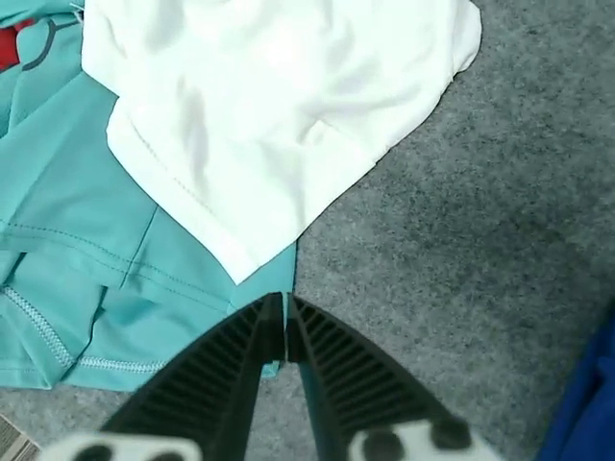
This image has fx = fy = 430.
(1) Depth-wise, pixel 198,58 or pixel 444,436: which comes first?
Solution: Checking pixel 198,58 against pixel 444,436, the one with less depth is pixel 444,436.
(2) What's the z-distance of pixel 170,264 from the camera, in mm?
Solution: The distance from the camera to pixel 170,264 is 233 millimetres.
(3) Length of the straight line joining pixel 411,152 and pixel 444,436, in mm?
Solution: The actual distance between pixel 411,152 and pixel 444,436 is close to 186 millimetres.
(4) What distance is pixel 128,120 from the camera at, in mm?
Solution: The distance from the camera to pixel 128,120 is 199 millimetres.
(5) the depth at pixel 497,140, in mm?
Solution: From the viewpoint of this photo, pixel 497,140 is 237 millimetres away.
(6) Pixel 128,120 from pixel 497,140, distance, in mm?
Solution: The distance from pixel 128,120 to pixel 497,140 is 189 millimetres.
(7) How far into the scene is pixel 411,152, counting from the camera, in mm?
Solution: The depth at pixel 411,152 is 239 millimetres.
(8) I'd like the distance from the camera to pixel 351,32. (in mm)
Solution: In this image, the depth of pixel 351,32 is roughly 223 millimetres.
